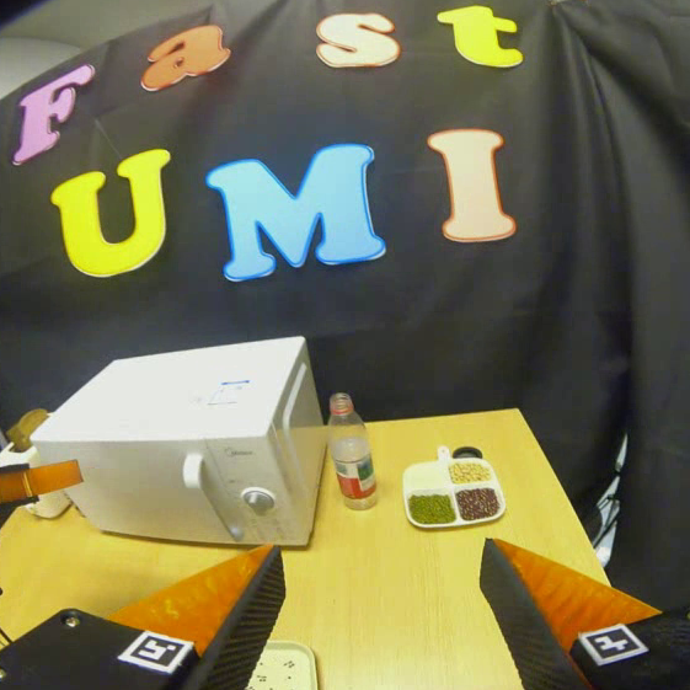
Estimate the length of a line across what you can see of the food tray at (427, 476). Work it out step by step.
Actual span ≈ 15.6 cm
Opposite edges: (403, 493), (497, 480)
Span in pixels = √((497 − 403)² + (493 − 480)²) = 95 px
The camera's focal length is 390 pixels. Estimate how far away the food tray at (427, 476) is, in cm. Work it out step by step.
Distance = focal length × actual span / span in pixels = 390 × 15.6 / 95 = 64.0 cm
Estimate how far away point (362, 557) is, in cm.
52.2
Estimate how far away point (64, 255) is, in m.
0.655
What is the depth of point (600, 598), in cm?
8.9
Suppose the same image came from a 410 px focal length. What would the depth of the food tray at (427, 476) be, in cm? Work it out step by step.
Distance = focal length × actual span / span in pixels = 410 × 15.6 / 95 = 67.3 cm
